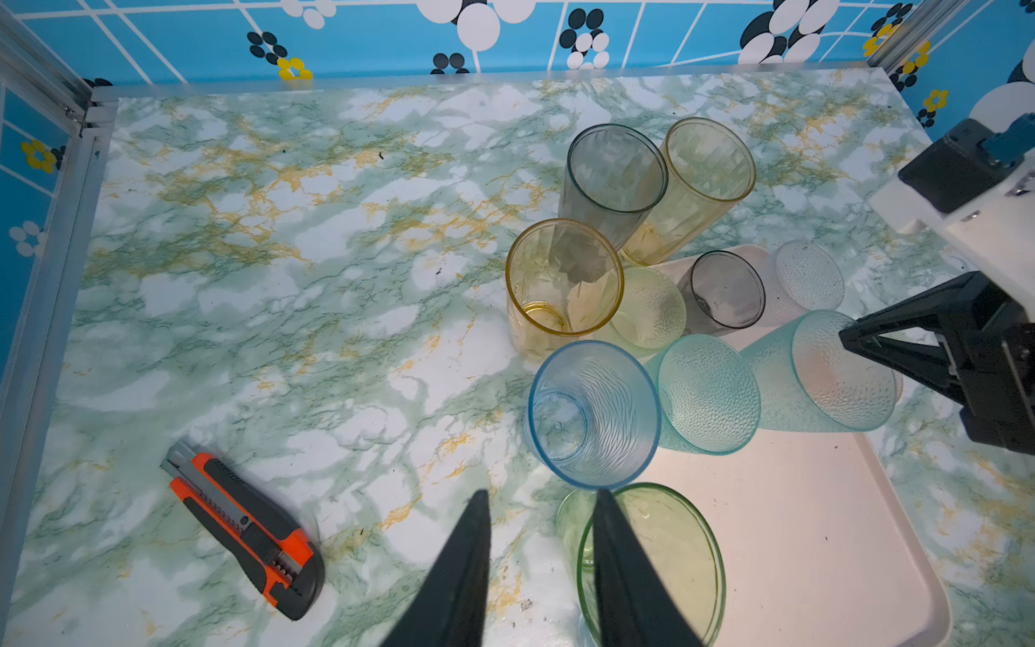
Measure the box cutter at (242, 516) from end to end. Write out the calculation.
Actual size: about 16.3 cm
Edge pixels: (178, 442), (314, 599)
Size in the image = sqrt((314 - 178)^2 + (599 - 442)^2) = 208 px
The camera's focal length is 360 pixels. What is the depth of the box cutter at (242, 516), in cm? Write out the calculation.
Depth = focal length * actual size / size in the image = 360 * 16.3 / 208 = 28.2 cm
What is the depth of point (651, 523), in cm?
21.5
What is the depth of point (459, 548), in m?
0.072
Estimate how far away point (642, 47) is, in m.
0.549
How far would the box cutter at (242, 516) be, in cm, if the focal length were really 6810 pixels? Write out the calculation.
Depth = focal length * actual size / size in the image = 6810 * 16.3 / 208 = 533.7 cm
